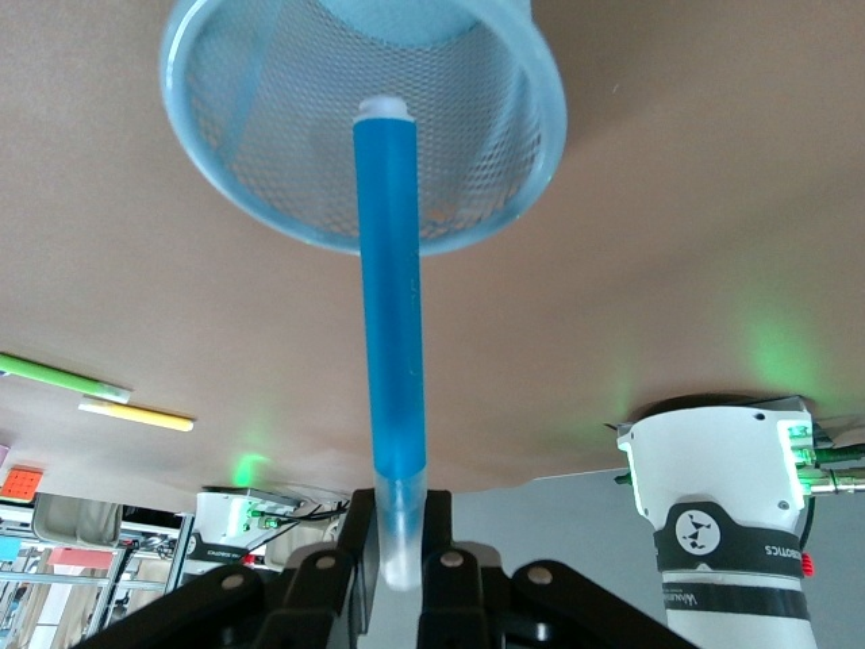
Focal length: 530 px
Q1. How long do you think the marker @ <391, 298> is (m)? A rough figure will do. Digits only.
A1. 0.14

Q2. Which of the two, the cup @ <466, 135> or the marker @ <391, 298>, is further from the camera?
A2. cup

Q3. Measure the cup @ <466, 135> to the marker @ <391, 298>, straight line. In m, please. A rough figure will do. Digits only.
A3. 0.06

